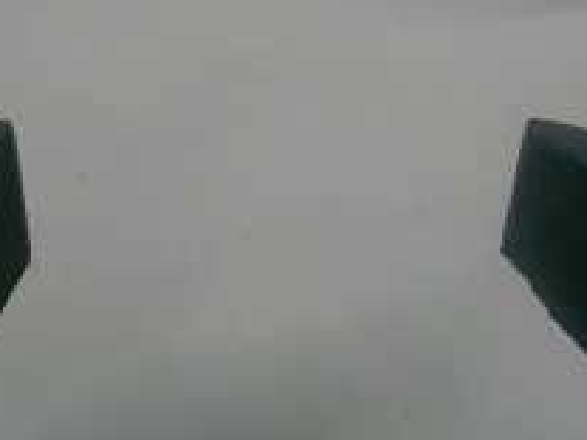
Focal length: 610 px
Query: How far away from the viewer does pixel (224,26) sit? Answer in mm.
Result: 251
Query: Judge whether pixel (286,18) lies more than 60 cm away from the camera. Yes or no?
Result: no
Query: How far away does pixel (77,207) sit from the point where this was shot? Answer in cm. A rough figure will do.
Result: 18
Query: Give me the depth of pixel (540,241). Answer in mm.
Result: 101
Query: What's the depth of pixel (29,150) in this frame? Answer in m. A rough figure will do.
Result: 0.19
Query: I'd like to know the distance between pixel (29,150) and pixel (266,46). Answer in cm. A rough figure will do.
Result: 10
